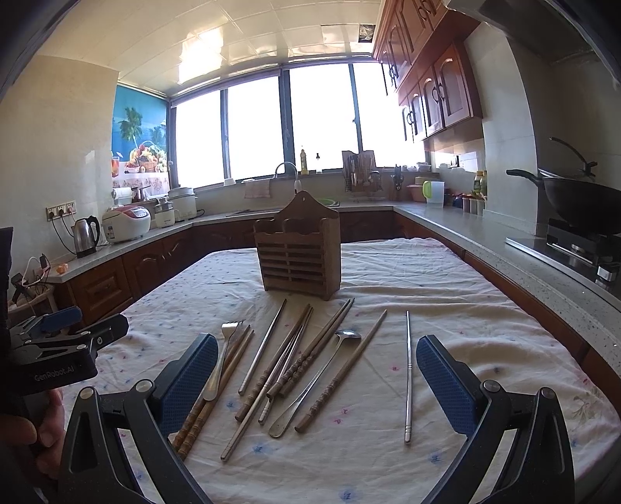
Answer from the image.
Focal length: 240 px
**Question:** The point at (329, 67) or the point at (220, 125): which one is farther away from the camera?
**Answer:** the point at (220, 125)

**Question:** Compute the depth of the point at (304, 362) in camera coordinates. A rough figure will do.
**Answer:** 25 centimetres

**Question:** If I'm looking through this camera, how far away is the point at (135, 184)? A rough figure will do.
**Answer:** 160 centimetres

